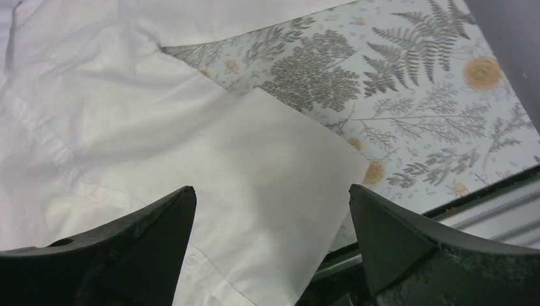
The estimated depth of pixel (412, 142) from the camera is 33.7 centimetres.
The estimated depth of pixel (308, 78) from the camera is 35.9 centimetres.
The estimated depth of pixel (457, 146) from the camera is 32.9 centimetres.
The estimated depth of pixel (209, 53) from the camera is 38.0 centimetres.
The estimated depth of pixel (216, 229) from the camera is 36.2 centimetres.
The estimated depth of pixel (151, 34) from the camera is 38.8 centimetres.
